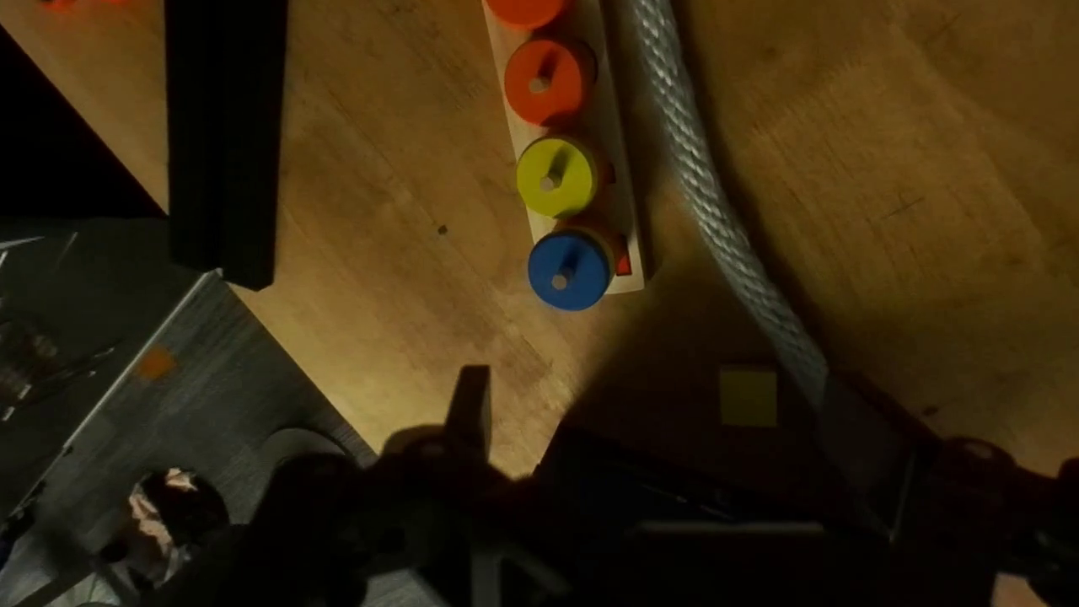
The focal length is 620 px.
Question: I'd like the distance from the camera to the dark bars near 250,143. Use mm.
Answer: 343 mm

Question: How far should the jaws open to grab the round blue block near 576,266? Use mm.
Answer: 36 mm

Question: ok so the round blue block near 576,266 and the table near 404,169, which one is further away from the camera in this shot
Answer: the table

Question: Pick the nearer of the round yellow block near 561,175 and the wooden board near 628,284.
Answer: the round yellow block

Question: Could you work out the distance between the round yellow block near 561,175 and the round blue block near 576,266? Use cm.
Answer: 4.0 cm

